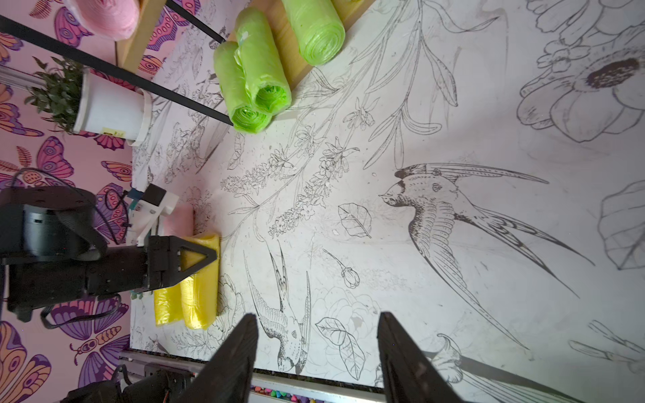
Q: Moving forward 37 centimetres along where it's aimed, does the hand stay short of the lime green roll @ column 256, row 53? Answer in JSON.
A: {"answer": false}
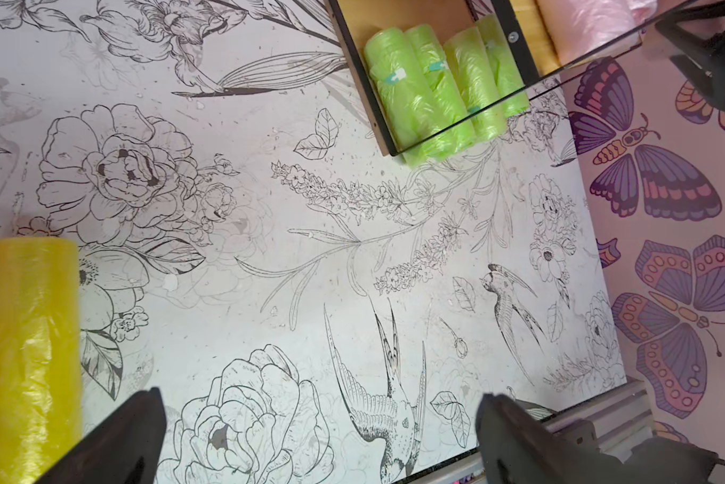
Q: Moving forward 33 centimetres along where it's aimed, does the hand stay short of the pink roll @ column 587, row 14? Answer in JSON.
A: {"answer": false}
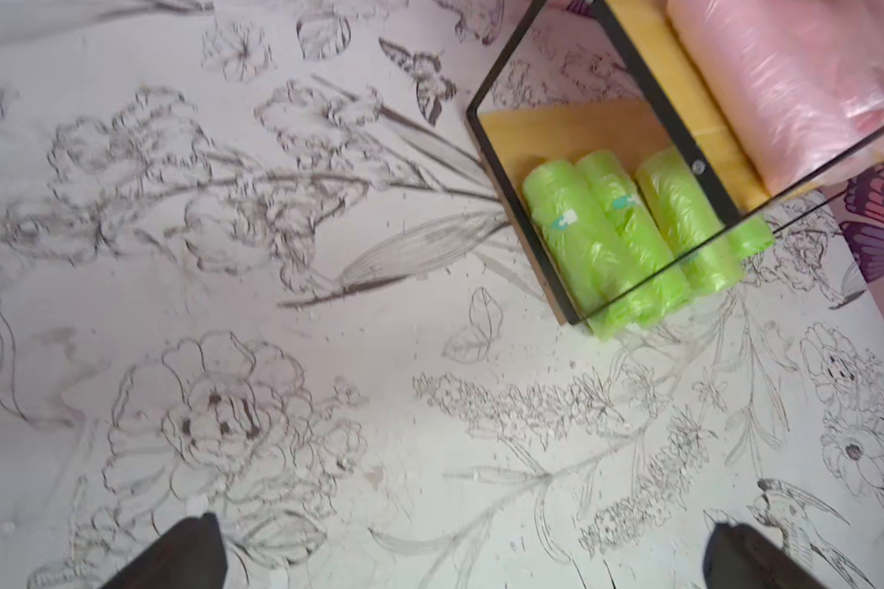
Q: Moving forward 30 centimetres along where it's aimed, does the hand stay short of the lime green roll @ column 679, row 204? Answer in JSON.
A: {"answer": true}
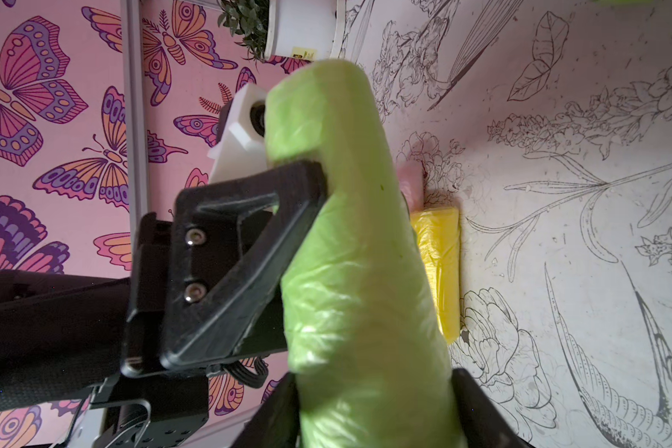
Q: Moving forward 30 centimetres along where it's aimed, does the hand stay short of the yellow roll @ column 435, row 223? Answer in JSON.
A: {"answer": false}
